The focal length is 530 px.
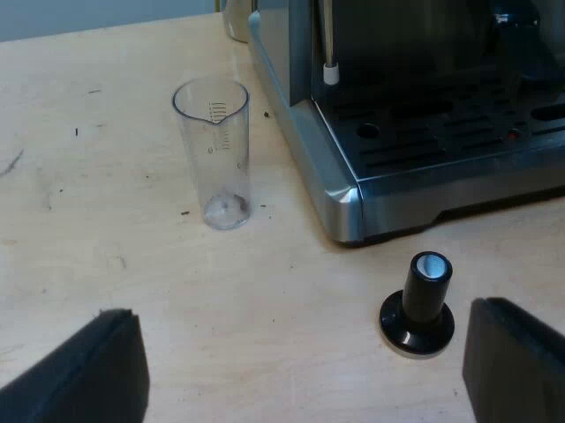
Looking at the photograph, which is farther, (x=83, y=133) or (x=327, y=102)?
(x=83, y=133)

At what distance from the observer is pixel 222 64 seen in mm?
600

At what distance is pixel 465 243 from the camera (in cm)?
41.9

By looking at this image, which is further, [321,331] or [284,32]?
[284,32]

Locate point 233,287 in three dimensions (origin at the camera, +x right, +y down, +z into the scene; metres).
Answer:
(-0.041, 0.046, 0.392)

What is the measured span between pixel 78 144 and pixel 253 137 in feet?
0.539

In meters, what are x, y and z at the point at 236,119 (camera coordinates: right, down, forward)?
(-0.035, -0.070, 0.354)

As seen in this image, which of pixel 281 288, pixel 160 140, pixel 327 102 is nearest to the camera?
pixel 281 288

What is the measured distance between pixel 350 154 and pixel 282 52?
0.379 ft

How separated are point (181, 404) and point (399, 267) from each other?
0.183m

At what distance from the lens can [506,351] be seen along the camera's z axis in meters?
0.099

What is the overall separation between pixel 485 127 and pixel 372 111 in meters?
0.091

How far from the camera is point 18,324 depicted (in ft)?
1.222

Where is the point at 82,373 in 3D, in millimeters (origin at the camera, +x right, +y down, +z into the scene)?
(-34, 25, 89)

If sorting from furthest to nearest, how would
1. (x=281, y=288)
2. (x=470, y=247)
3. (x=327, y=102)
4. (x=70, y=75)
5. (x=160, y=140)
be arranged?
(x=70, y=75)
(x=160, y=140)
(x=327, y=102)
(x=470, y=247)
(x=281, y=288)

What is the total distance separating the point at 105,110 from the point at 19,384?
0.498 meters

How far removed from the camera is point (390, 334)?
0.356 meters

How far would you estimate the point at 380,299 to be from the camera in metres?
0.384

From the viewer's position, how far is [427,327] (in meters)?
0.351

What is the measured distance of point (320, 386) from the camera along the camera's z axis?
1.114 ft

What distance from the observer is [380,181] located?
1.275 feet

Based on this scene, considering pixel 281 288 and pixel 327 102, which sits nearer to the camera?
pixel 281 288

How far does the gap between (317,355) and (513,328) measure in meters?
0.265
